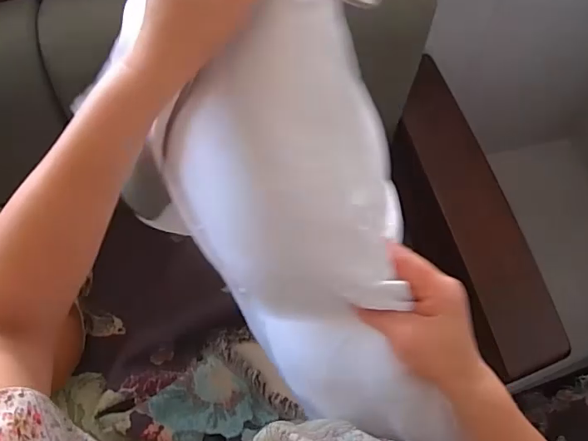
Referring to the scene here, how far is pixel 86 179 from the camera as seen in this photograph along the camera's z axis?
11.13 inches

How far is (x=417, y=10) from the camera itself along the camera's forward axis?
0.768 meters

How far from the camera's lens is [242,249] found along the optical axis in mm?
378

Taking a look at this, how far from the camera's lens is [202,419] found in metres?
0.812

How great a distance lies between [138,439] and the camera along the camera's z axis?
2.602 feet

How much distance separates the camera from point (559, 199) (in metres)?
1.365

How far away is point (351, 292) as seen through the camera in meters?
0.344

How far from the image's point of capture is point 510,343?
31.50 inches
